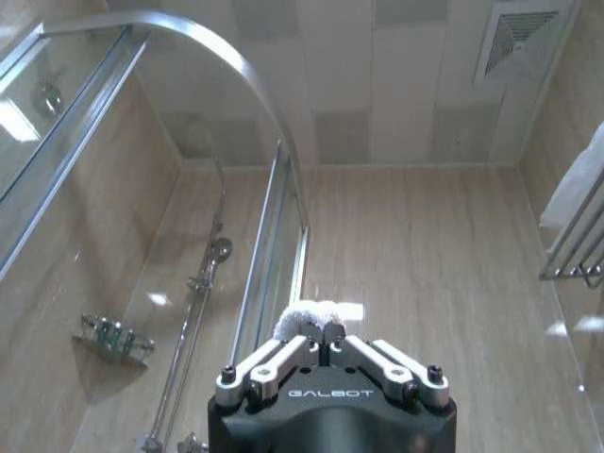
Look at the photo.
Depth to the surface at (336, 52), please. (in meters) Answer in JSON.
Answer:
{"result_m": 1.38}
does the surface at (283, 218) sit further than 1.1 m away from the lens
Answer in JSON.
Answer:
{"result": true}
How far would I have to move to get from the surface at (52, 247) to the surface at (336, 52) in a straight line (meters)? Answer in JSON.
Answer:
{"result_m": 1.29}
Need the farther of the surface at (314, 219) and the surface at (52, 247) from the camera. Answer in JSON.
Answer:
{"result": "surface at (314, 219)"}
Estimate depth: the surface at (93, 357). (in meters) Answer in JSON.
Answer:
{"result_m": 1.31}
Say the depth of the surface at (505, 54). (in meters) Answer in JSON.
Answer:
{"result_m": 1.29}
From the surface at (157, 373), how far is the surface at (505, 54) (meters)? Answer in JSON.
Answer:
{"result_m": 1.81}
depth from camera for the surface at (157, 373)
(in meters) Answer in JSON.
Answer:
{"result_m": 1.33}
